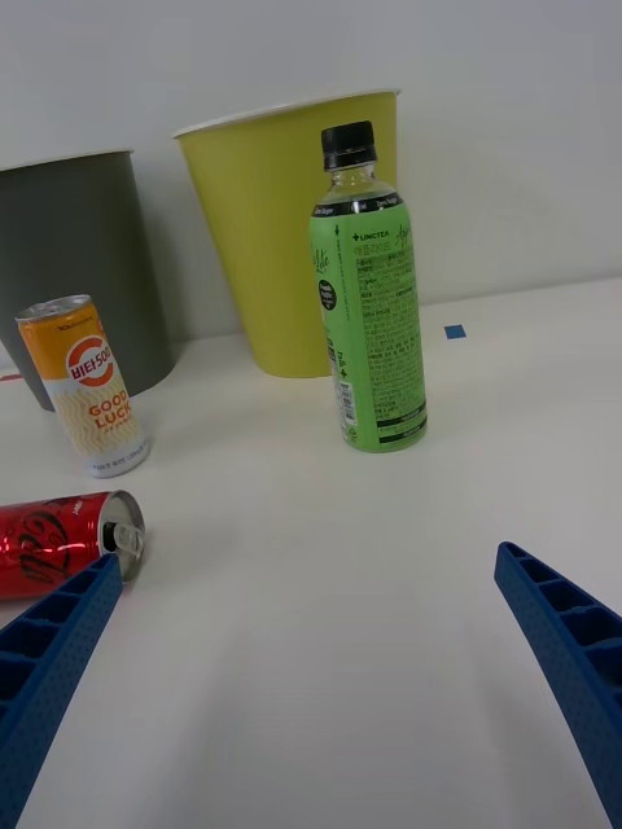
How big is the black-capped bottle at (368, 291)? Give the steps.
True size ~ 20.5 cm
Endpoints: (344, 124), (391, 451)
Size in the image = sqrt((391 - 344)**2 + (451 - 124)**2) = 330 px
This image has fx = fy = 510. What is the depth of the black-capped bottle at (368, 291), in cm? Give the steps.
Distance = focal length * true size / size in the image = 510 * 20.5 / 330 = 31.7 cm
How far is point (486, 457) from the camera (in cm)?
33.6
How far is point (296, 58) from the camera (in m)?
0.514
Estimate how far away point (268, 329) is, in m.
0.487
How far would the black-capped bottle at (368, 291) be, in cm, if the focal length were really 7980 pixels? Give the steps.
Distance = focal length * true size / size in the image = 7980 * 20.5 / 330 = 495.7 cm
